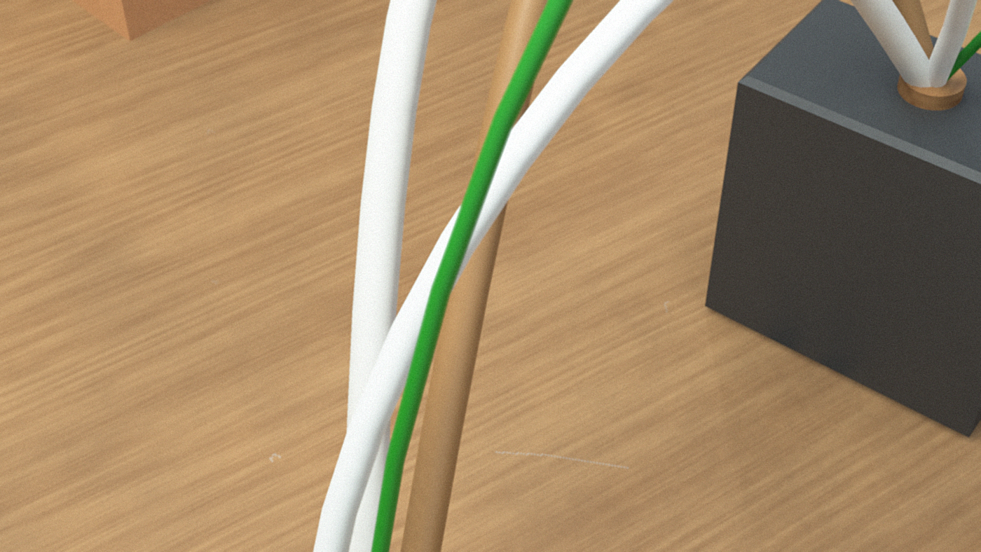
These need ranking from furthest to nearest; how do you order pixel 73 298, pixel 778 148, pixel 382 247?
pixel 73 298 → pixel 778 148 → pixel 382 247

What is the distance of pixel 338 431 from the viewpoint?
0.463m

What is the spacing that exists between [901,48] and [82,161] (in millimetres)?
307

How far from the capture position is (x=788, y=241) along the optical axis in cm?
45.7

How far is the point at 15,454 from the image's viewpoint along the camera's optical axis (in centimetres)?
45.7

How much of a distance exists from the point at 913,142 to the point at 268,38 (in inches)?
11.73

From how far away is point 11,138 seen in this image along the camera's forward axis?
566mm

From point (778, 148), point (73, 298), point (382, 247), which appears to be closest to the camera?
point (382, 247)

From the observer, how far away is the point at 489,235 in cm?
29.0

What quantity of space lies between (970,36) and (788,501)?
0.262 metres

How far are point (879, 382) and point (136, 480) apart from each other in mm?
235

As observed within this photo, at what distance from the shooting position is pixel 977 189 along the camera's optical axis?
402 mm

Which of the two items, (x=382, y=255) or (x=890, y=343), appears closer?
(x=382, y=255)

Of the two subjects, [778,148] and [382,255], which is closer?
[382,255]

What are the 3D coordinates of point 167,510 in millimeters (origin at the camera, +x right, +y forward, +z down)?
(-97, 442, 70)

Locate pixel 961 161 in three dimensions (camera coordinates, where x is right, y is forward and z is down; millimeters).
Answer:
(129, 404, -31)

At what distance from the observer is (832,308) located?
46.3 centimetres

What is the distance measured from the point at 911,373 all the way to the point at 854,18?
111mm

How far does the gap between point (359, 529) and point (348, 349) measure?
0.634ft

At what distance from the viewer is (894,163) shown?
0.414 meters

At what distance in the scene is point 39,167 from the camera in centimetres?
55.4

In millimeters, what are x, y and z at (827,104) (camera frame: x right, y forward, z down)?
(97, 422, -49)
